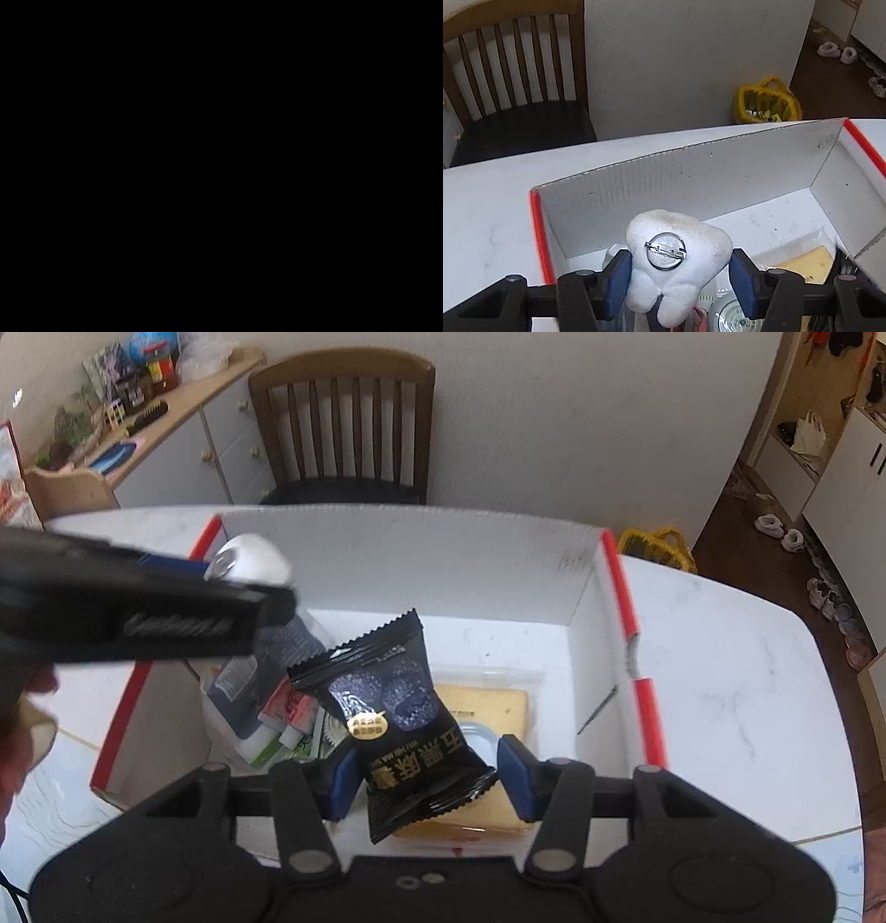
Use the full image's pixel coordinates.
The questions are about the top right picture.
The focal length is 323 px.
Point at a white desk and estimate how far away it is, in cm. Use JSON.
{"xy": [446, 220], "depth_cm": 28.9}
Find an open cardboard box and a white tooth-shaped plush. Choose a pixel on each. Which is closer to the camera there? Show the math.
Open cardboard box: at (683, 168), depth: about 24.5 cm
White tooth-shaped plush: at (677, 263), depth: about 13.7 cm
Depths: 13.7 < 24.5
Closer: white tooth-shaped plush
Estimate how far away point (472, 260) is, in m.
0.266
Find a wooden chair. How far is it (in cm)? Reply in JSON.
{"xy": [511, 65], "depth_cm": 82.2}
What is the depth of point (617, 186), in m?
0.231
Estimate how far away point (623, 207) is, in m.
0.252
